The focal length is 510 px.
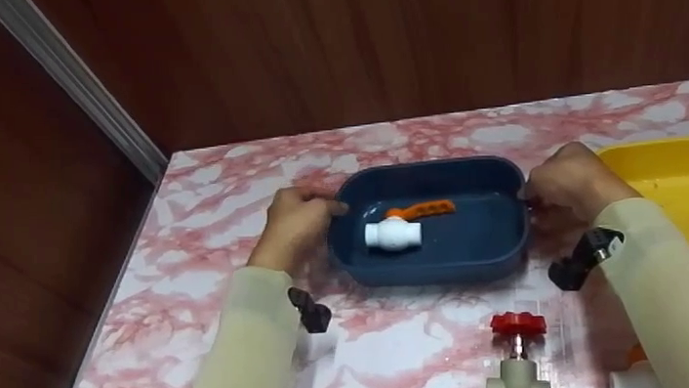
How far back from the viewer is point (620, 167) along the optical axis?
59.8 centimetres

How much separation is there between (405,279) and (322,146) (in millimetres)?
305

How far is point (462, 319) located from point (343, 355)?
0.489ft

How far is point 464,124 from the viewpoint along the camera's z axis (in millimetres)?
791

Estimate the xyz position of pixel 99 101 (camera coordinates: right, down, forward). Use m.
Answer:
(-0.368, -0.136, 0.854)

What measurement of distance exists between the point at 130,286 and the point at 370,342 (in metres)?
0.392

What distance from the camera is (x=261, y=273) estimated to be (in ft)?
1.722

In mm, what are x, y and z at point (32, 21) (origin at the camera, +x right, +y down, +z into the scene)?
(-411, -226, 770)

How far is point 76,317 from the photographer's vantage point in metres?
0.818

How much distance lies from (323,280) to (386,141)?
254 mm

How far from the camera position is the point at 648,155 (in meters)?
0.581

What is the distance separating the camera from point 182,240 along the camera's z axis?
32.21 inches

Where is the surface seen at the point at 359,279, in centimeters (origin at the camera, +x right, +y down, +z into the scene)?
(2.0, 11.0, 66.3)

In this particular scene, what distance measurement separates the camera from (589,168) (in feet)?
1.539

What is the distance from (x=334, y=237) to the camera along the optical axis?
68.5 cm

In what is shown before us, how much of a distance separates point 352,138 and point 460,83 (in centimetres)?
19.3

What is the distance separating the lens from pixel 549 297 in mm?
567
